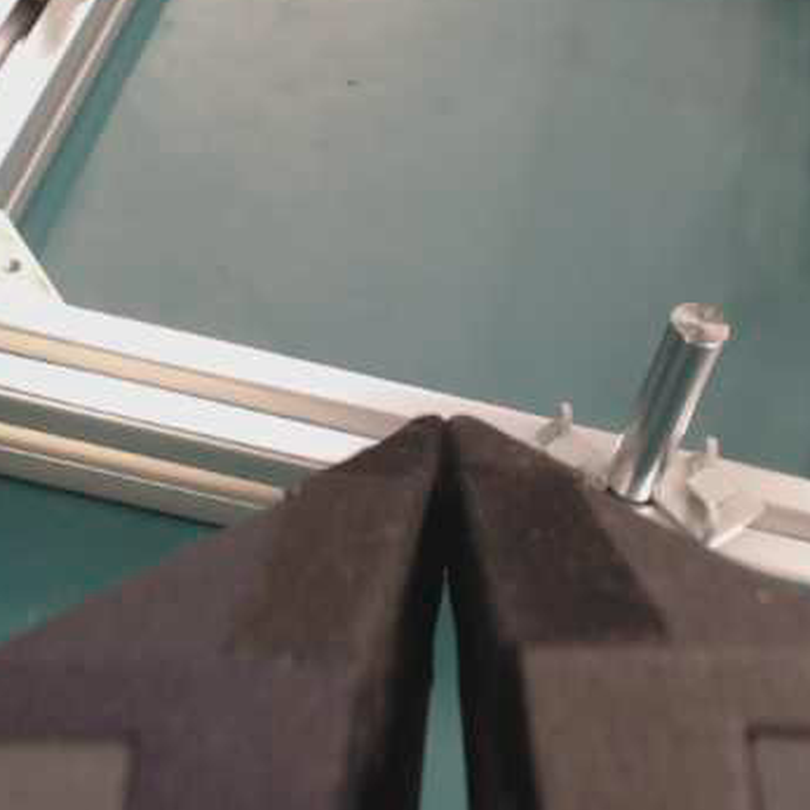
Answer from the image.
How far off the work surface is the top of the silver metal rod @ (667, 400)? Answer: 8.1cm
